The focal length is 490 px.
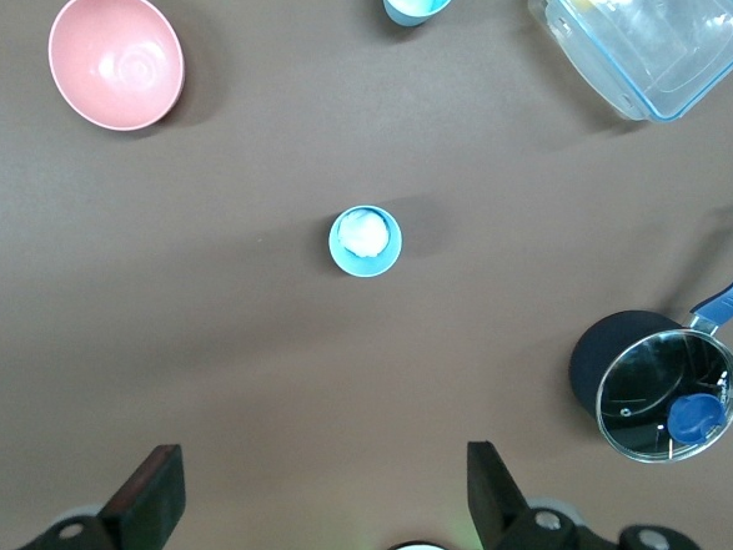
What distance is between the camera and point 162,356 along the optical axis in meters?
0.617

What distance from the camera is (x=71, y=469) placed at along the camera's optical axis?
65.5 centimetres

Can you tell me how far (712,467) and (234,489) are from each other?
0.677 metres

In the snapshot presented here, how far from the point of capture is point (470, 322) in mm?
621

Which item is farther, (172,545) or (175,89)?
(172,545)

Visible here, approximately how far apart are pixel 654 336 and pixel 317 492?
0.477 metres

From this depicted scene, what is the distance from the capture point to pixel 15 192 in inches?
22.03

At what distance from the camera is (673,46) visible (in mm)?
501

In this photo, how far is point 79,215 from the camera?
1.867 feet

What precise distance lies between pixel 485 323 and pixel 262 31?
1.428ft

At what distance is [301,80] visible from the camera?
21.32 inches

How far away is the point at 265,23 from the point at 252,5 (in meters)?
0.022

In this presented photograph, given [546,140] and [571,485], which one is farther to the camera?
[571,485]

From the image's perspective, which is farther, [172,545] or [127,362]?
[172,545]

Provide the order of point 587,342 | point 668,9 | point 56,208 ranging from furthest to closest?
point 587,342
point 56,208
point 668,9

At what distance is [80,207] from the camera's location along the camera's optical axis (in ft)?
1.859

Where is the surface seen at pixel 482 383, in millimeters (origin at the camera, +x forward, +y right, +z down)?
(643, 154, 144)

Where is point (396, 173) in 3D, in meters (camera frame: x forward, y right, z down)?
(0.571, 0.035, -0.119)

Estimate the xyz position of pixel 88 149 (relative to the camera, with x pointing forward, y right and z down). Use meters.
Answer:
(0.551, -0.323, -0.147)

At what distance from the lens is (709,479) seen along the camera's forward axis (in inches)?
27.28

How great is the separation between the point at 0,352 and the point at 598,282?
769 mm

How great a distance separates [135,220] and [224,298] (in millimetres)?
141

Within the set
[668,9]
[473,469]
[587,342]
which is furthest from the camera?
[587,342]
